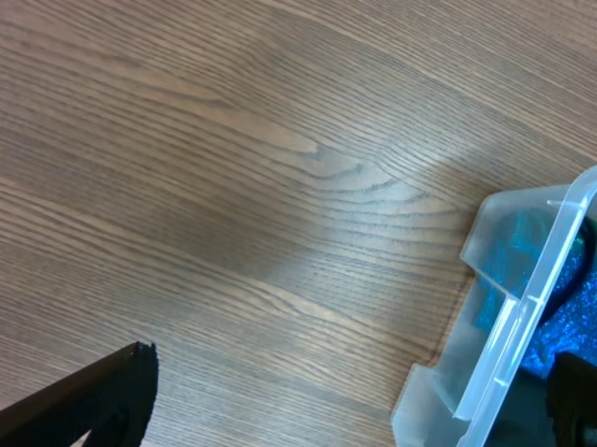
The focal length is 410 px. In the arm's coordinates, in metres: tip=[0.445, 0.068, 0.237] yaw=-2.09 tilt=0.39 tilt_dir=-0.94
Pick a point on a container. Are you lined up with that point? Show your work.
Container: pixel (479, 374)
Going straight down, the gripper lands at: (300, 237)
Offset right in the image ≈ 0.099 m
Offset up in the image ≈ -0.067 m
Image right, in the arm's axes = (cos(yaw), sin(yaw)) = (cos(-2.09), sin(-2.09)) = (-0.496, -0.868)
Image up, in the arm's axes = (-sin(yaw), cos(yaw)) = (0.868, -0.496)
Move = offset right * image right + offset up * image up = 0.099 * (-0.496, -0.868) + (-0.067) * (0.868, -0.496) = (-0.107, -0.053) m
Goal = tip + move = (0.445, 0.068) + (-0.107, -0.053) = (0.338, 0.015) m
Distance to move = sqrt((-0.107)^2 + (-0.053)^2) = 0.119 m
Lined up (within 0.02 m)? 0.119 >= 0.02, so no
